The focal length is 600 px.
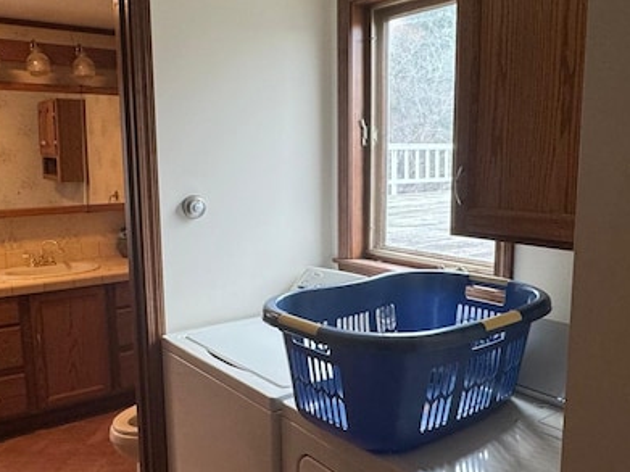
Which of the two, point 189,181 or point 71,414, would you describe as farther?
point 71,414

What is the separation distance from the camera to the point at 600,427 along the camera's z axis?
70 cm

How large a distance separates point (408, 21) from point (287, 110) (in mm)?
557

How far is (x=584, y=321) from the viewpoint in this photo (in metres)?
0.70

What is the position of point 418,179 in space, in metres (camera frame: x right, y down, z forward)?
(0.39, -0.21, 2.31)

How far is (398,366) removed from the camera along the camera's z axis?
1.17 meters

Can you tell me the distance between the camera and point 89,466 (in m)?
2.97

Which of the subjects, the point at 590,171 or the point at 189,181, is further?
the point at 189,181

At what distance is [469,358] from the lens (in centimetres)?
128

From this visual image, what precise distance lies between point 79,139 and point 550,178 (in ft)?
10.3

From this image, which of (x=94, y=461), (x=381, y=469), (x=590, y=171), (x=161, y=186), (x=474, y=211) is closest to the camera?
(x=590, y=171)

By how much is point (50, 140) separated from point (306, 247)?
2.02m

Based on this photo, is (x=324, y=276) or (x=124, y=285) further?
(x=124, y=285)

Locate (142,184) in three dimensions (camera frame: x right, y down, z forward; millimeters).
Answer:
(-570, -169, 2003)

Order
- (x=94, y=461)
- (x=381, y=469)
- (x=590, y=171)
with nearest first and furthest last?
(x=590, y=171), (x=381, y=469), (x=94, y=461)

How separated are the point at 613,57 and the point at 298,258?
6.11 ft

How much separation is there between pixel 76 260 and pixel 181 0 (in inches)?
87.8

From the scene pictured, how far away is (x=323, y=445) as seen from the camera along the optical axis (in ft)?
4.48

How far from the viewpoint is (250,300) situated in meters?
2.33

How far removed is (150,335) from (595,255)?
168 centimetres

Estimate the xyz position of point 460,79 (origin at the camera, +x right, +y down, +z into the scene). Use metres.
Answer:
(0.35, -0.38, 1.48)

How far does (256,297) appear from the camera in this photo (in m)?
2.34

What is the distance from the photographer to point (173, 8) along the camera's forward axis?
2.02m
